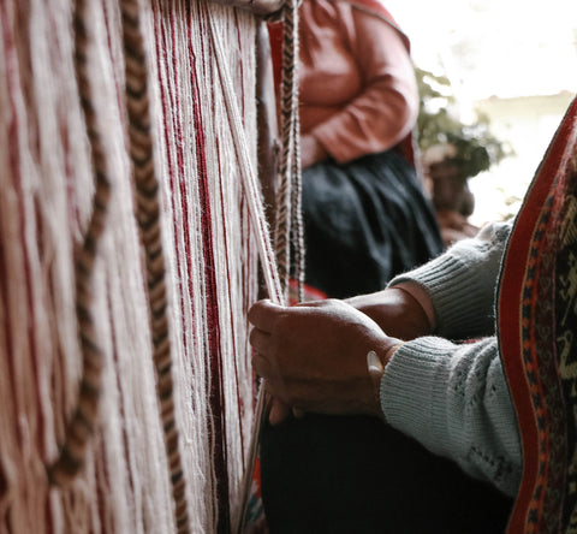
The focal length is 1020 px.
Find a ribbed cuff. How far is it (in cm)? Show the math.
Position in the image: (418, 390)
Edge pixels: (417, 439), (420, 338)
Size in the image = √((420 − 417)² + (439 − 338)²) = 101 px
True size ≈ 9.5 cm
Distance from the camera = focal length × true size ÷ size in the image = 1020 × 9.5 ÷ 101 = 95.9 cm
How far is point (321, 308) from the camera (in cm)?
106.7
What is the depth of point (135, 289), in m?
0.771
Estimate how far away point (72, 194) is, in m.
0.732
